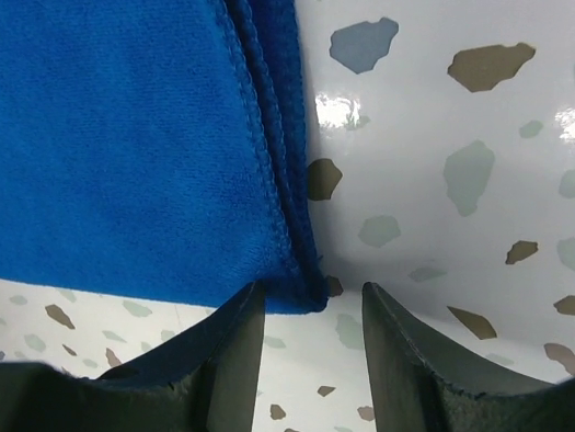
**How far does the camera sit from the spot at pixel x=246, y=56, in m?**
About 0.11m

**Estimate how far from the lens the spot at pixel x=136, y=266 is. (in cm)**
About 17cm

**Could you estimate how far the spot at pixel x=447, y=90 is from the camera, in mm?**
About 110mm

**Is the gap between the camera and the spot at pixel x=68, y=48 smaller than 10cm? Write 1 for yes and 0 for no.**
0

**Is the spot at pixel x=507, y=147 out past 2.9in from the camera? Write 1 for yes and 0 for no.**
1

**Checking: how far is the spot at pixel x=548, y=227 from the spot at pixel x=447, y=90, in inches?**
About 2in

